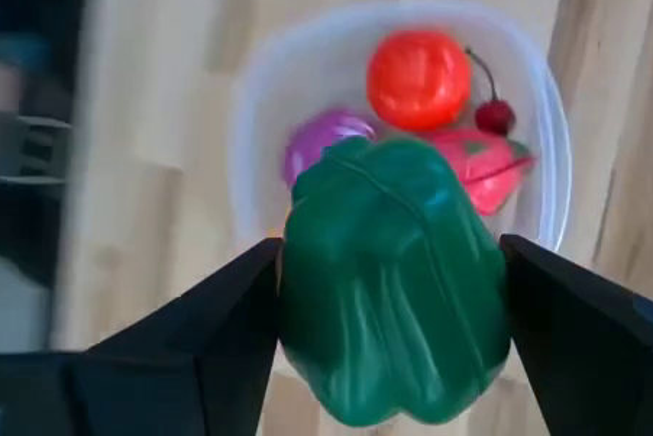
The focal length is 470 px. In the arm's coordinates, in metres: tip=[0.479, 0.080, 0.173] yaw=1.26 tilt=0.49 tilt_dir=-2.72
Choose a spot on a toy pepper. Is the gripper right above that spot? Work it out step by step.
Toy pepper: at (393, 319)
Going straight down, the gripper lands at: (397, 257)
Offset right in the picture ~ 0.005 m
Offset up in the picture ~ -0.007 m
Picture right, in the arm's axes = (cos(yaw), sin(yaw)) = (cos(1.26), sin(1.26)) = (0.306, 0.952)
Picture up, in the arm's axes = (-sin(yaw), cos(yaw)) = (-0.952, 0.306)
Move = offset right * picture right + offset up * picture up = 0.005 * (0.306, 0.952) + (-0.007) * (-0.952, 0.306) = (0.008, 0.003) m
Goal = tip + move = (0.479, 0.080) + (0.008, 0.003) = (0.487, 0.083) m
Length of the move = sqrt(0.008**2 + 0.003**2) = 0.009 m
Lined up (within 0.02 m)? 0.009 < 0.02, so yes
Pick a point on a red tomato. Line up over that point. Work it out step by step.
Red tomato: at (419, 83)
Going straight down, the gripper lands at: (397, 257)
Offset right in the picture ~ -0.019 m (as if seen from straight overhead; perspective puts the point's pixel right of the landing spot)
Offset up in the picture ~ 0.063 m
Picture right, in the arm's axes = (cos(yaw), sin(yaw)) = (cos(1.26), sin(1.26)) = (0.306, 0.952)
Picture up, in the arm's axes = (-sin(yaw), cos(yaw)) = (-0.952, 0.306)
Move = offset right * picture right + offset up * picture up = -0.019 * (0.306, 0.952) + 0.063 * (-0.952, 0.306) = (-0.066, 0.001) m
Goal = tip + move = (0.479, 0.080) + (-0.066, 0.001) = (0.413, 0.081) m
Length of the move = sqrt((-0.066)**2 + 0.001**2) = 0.066 m
Lined up before the move (within 0.02 m)? 0.066 >= 0.02, so no
